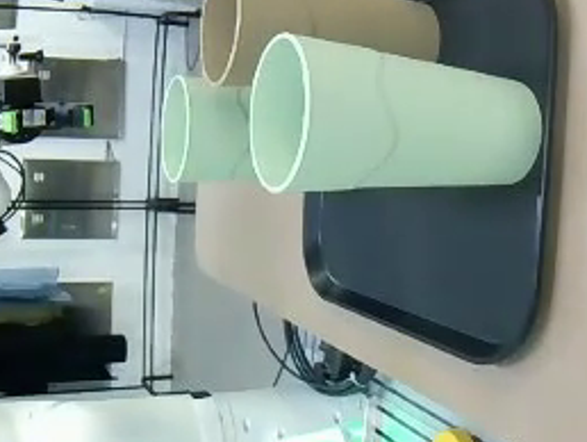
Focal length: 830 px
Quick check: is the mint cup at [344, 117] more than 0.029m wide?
Yep

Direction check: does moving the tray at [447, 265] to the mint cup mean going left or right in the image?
left

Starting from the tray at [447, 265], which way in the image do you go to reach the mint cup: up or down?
up

